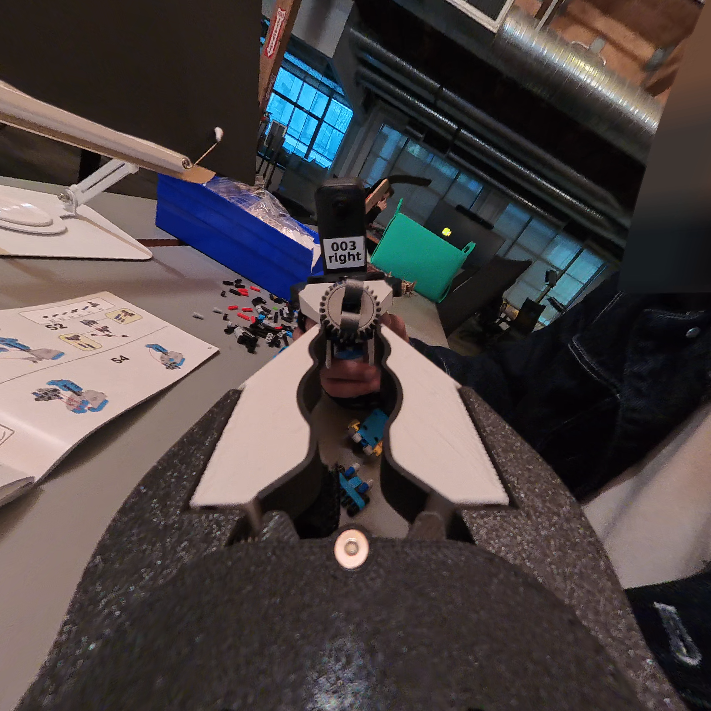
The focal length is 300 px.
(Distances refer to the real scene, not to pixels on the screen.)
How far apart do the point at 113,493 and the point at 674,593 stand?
1.114 ft

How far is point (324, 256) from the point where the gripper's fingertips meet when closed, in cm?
16.6

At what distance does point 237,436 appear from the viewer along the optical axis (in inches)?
3.03

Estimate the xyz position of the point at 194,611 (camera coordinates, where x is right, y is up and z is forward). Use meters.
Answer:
(-0.024, -0.038, 0.044)

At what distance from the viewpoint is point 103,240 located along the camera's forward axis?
0.380 metres

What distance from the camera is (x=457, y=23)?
2692 millimetres

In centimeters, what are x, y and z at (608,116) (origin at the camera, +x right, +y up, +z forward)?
(232.1, 219.2, 273.9)

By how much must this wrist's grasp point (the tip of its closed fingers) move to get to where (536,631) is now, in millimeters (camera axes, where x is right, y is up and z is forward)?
(26, -54, -110)

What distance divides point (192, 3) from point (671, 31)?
14.918ft

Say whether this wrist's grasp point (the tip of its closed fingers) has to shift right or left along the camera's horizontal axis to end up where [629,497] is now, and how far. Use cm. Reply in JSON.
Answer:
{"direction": "right", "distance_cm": 23.3}

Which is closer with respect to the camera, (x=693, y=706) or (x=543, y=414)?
(x=693, y=706)

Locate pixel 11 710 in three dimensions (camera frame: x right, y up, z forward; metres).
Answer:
(-0.120, -0.124, 0.104)

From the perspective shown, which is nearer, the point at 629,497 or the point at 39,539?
the point at 39,539

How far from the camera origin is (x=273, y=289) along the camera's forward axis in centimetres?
51.9

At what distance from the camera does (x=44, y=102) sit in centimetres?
23.5

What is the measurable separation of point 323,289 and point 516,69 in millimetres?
3987

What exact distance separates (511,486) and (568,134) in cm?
545.8

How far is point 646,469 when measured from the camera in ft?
0.834

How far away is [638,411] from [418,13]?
421.6 centimetres

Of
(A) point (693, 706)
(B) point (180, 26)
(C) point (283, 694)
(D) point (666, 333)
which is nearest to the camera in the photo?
(C) point (283, 694)

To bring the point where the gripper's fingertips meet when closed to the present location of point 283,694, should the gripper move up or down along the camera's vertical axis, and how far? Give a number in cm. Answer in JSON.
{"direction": "down", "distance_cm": 5.7}

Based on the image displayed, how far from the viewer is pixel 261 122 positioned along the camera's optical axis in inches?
141.34

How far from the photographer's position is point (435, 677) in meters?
0.039

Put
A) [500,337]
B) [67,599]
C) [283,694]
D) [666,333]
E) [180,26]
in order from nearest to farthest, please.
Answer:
[283,694]
[67,599]
[666,333]
[180,26]
[500,337]

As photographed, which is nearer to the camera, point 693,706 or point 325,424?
point 693,706

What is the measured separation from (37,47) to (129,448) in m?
0.311

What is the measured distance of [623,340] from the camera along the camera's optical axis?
0.281 meters
